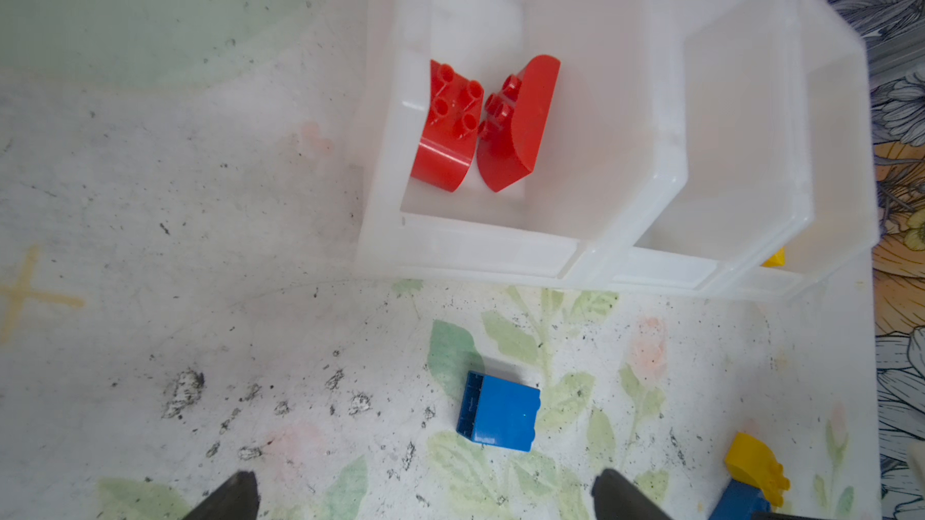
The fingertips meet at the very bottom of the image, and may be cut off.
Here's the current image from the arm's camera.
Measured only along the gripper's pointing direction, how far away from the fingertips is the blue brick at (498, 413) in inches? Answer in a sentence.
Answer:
To be level with the blue brick at (498, 413), the gripper must still advance 2.7 in.
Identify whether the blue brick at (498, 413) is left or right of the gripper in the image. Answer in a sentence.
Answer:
Horizontally, the blue brick at (498, 413) is offset from the gripper to the right.
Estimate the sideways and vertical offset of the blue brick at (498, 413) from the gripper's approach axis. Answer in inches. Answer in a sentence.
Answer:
To center the blue brick at (498, 413) on the tool axis, the gripper moves 1.4 in right and 1.5 in down.
